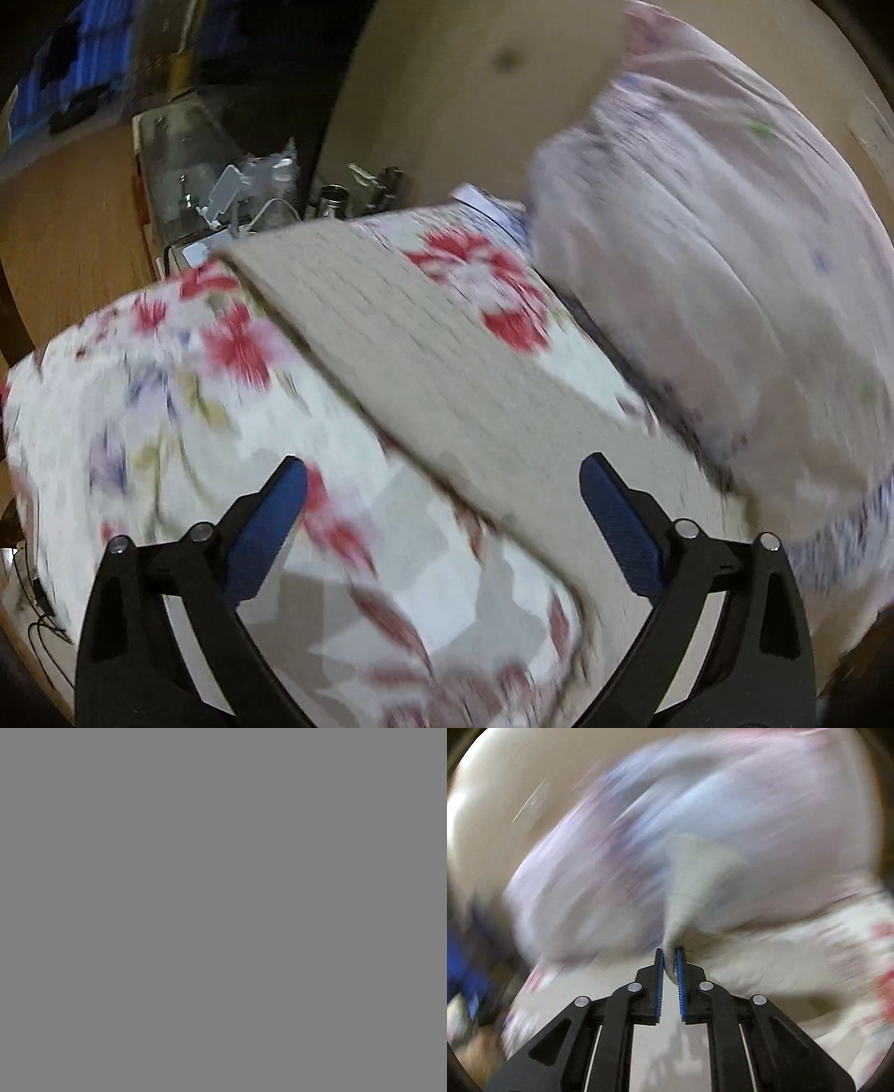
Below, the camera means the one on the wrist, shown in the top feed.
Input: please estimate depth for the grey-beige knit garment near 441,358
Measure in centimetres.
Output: Its depth is about 18.6 cm.
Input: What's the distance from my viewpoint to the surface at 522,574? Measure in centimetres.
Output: 13.8 cm or so.
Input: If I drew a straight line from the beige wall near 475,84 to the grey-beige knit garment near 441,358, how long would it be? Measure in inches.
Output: Estimated: 16.7 in.
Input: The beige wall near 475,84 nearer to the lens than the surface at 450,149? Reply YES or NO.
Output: YES
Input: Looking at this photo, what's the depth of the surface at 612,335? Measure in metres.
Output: I'd estimate 0.242 m.
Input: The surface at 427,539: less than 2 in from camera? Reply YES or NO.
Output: NO
